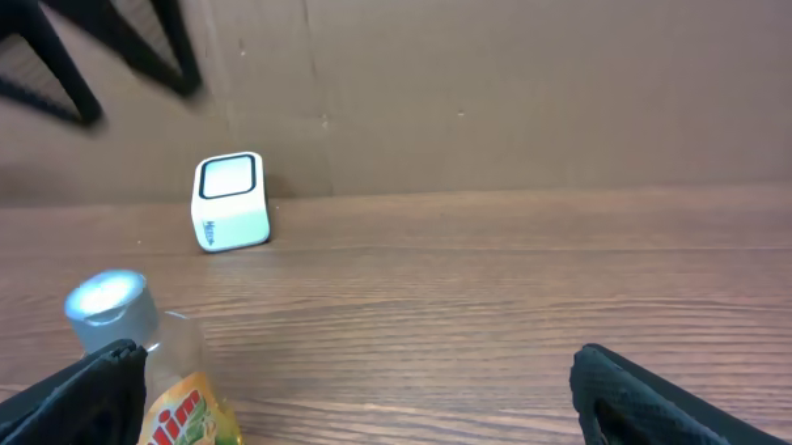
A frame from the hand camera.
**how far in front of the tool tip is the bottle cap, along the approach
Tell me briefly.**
7.4 cm along the approach axis.

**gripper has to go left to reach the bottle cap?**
Yes.

